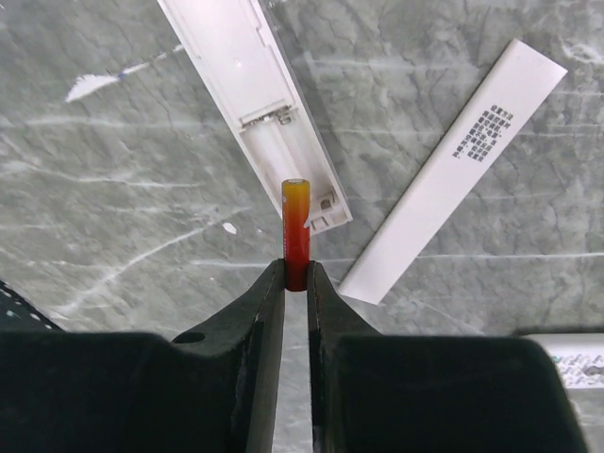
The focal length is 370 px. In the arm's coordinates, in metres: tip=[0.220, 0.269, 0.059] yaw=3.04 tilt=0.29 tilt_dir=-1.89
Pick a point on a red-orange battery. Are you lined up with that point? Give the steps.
Red-orange battery: at (294, 189)
Where the gripper would land: (295, 270)
Offset right in the image ≈ 0.001 m
Offset up in the image ≈ 0.038 m
Image right, in the arm's axes = (cos(yaw), sin(yaw)) = (cos(3.04), sin(3.04)) = (-0.995, 0.101)
Image up, in the arm's axes = (-sin(yaw), cos(yaw)) = (-0.101, -0.995)
Move = offset right · image right + offset up · image up = 0.001 · (-0.995, 0.101) + 0.038 · (-0.101, -0.995) = (-0.005, -0.038) m
Target = tip + move = (0.220, 0.269) + (-0.005, -0.038) = (0.215, 0.231) m
Distance to move = √((-0.005)² + (-0.038)²) = 0.038 m
Lined up (within 0.02 m)? 0.038 ≥ 0.02, so no
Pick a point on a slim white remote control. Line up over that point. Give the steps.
Slim white remote control: at (576, 353)
Where the gripper would land: (295, 270)
Offset right in the image ≈ 0.182 m
Offset up in the image ≈ -0.109 m
Image right, in the arm's axes = (cos(yaw), sin(yaw)) = (cos(3.04), sin(3.04)) = (-0.995, 0.101)
Image up, in the arm's axes = (-sin(yaw), cos(yaw)) = (-0.101, -0.995)
Move = offset right · image right + offset up · image up = 0.182 · (-0.995, 0.101) + (-0.109) · (-0.101, -0.995) = (-0.170, 0.127) m
Target = tip + move = (0.220, 0.269) + (-0.170, 0.127) = (0.050, 0.396) m
Distance to move = √((-0.170)² + 0.127²) = 0.212 m
Lined up before moving (within 0.02 m)? 0.212 ≥ 0.02, so no
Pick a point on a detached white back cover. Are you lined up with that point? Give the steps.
Detached white back cover: at (523, 75)
Where the gripper would land: (295, 270)
Offset right in the image ≈ 0.096 m
Offset up in the image ≈ 0.064 m
Image right, in the arm's axes = (cos(yaw), sin(yaw)) = (cos(3.04), sin(3.04)) = (-0.995, 0.101)
Image up, in the arm's axes = (-sin(yaw), cos(yaw)) = (-0.101, -0.995)
Move = offset right · image right + offset up · image up = 0.096 · (-0.995, 0.101) + 0.064 · (-0.101, -0.995) = (-0.102, -0.054) m
Target = tip + move = (0.220, 0.269) + (-0.102, -0.054) = (0.118, 0.215) m
Distance to move = √((-0.102)² + (-0.054)²) = 0.115 m
Lined up (within 0.02 m)? 0.115 ≥ 0.02, so no
